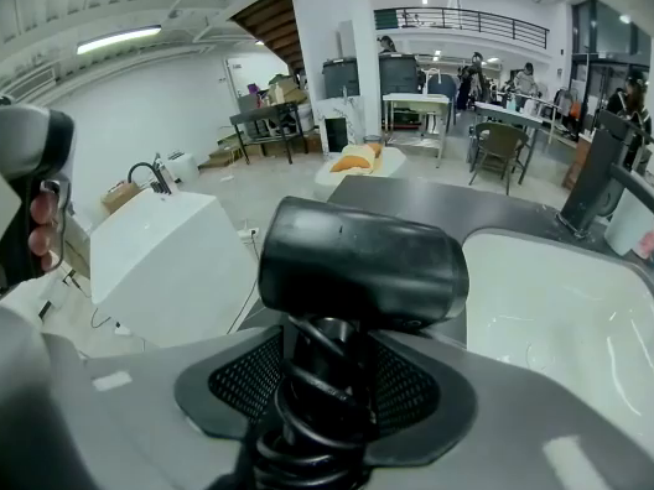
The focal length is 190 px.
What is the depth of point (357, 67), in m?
1.842
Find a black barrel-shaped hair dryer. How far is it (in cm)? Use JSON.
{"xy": [361, 257], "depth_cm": 9.3}
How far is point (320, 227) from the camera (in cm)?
9.5
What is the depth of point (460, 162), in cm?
197.9
